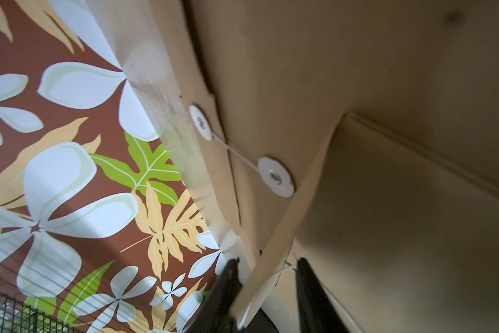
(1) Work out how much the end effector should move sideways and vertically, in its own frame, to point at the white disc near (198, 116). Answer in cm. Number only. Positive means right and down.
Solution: (-4.6, -5.4)
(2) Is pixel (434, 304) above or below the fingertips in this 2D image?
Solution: below
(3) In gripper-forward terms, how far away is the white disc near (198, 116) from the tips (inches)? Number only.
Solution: 2.5
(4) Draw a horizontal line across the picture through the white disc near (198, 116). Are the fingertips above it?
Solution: no
